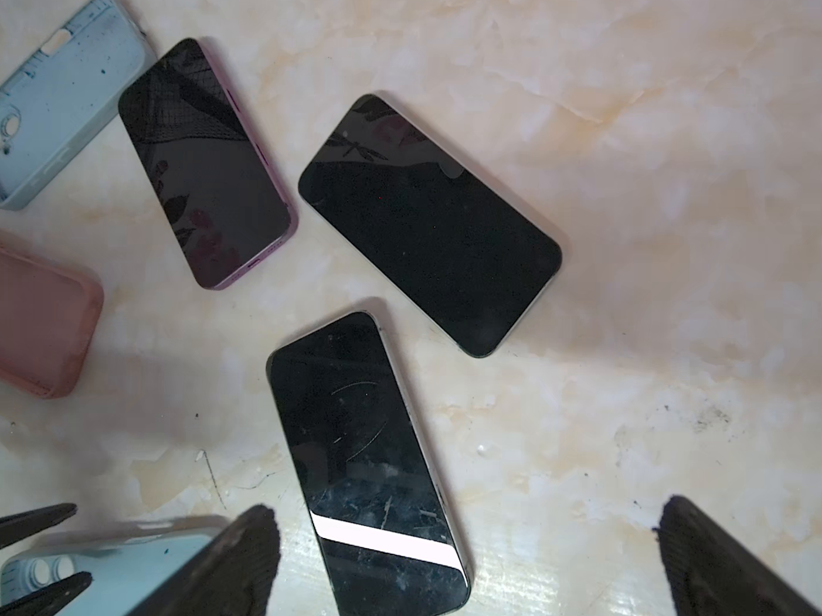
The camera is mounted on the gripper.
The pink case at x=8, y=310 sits 356mm from the gripper's fingertips.
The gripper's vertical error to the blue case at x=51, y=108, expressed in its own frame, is 74mm up.
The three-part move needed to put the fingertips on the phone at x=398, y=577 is 32mm to the left, 118mm down and 56mm forward.
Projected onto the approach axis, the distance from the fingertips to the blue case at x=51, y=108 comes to 247mm.
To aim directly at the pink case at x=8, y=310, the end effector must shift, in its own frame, down.
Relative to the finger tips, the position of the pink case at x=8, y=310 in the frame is higher.
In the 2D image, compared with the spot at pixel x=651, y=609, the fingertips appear higher.
